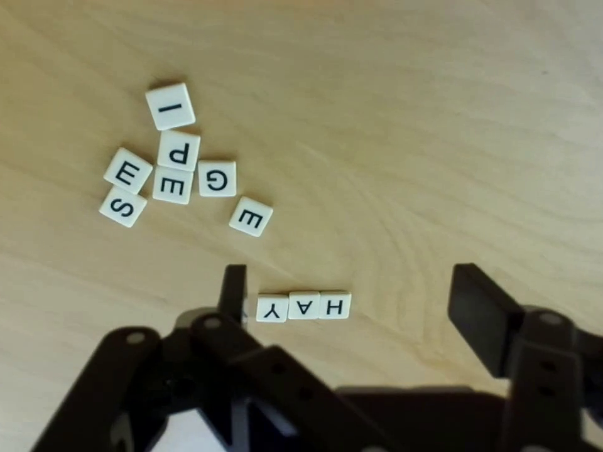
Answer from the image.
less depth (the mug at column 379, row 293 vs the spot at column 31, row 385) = not found
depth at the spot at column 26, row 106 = 21 cm
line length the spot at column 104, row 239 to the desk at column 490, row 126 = 21 cm
